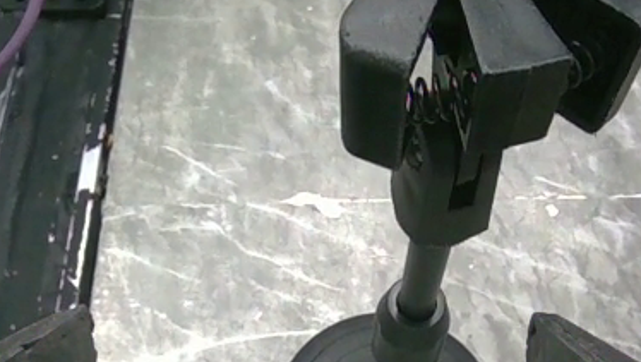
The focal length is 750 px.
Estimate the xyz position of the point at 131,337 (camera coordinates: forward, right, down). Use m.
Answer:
(0.382, -0.098, 0.081)

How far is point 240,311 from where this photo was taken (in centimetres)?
38.9

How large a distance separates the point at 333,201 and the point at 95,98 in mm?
164

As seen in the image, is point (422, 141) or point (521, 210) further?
point (521, 210)

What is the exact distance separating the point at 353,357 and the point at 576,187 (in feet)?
0.555

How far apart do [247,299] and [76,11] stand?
234 mm

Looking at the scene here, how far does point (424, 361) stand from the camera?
0.244 m

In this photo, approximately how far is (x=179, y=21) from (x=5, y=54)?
109 millimetres

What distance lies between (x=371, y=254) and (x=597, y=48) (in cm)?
29.4

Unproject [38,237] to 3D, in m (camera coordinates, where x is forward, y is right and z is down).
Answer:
(0.413, -0.156, 0.032)

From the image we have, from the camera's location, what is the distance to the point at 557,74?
11.1 centimetres

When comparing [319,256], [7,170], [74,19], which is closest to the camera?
[319,256]

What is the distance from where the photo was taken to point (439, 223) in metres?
0.161

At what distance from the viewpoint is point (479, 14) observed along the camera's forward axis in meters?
0.115

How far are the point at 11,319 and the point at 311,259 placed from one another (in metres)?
0.161

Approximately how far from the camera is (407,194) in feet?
0.529

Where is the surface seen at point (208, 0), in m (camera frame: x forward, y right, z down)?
(0.511, -0.075, -0.120)

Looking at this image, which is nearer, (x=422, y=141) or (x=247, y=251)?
(x=422, y=141)

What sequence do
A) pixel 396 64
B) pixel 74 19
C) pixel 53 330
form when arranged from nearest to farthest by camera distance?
pixel 396 64 < pixel 53 330 < pixel 74 19

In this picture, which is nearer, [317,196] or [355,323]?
[355,323]

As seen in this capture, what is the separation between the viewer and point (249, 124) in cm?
45.4

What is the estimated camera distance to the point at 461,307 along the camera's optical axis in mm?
389

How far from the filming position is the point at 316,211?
421 millimetres
